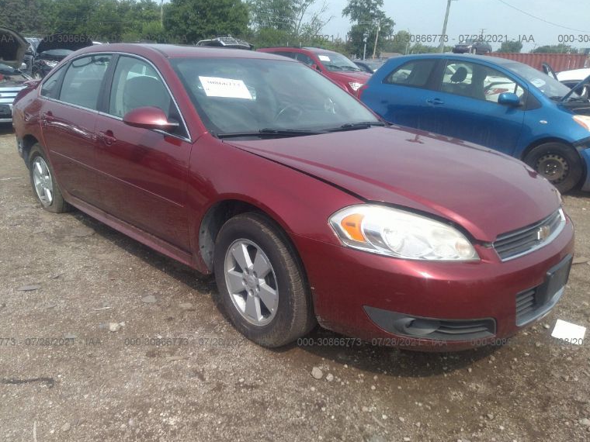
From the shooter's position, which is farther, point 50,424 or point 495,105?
point 495,105

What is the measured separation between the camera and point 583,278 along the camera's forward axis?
12.0ft

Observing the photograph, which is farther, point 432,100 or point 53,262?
point 432,100

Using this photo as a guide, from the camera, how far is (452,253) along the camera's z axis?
2.09m

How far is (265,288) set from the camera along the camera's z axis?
8.35 ft

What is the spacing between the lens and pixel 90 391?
2333 millimetres

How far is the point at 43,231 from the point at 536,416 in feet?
12.9

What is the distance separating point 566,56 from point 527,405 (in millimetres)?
26303

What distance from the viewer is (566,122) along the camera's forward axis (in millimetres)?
5468

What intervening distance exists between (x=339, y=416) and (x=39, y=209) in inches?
153

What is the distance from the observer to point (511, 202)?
2364mm

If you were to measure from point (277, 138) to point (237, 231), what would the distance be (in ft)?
2.05

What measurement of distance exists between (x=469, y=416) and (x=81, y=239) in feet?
10.8

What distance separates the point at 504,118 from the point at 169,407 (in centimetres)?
503

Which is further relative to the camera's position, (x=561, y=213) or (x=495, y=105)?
(x=495, y=105)

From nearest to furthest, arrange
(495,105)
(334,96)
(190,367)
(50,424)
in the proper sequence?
(50,424) → (190,367) → (334,96) → (495,105)

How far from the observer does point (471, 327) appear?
2.17 meters

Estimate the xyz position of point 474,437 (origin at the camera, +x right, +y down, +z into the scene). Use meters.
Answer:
(0.77, 0.94, 2.13)

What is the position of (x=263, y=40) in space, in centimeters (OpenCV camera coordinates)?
(-259, -1488, 4037)

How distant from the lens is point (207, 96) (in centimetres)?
299

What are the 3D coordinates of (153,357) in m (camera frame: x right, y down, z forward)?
(-0.75, 0.72, 2.60)

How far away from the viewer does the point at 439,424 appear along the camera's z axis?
86.5 inches

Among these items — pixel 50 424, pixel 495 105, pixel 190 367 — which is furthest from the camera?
pixel 495 105
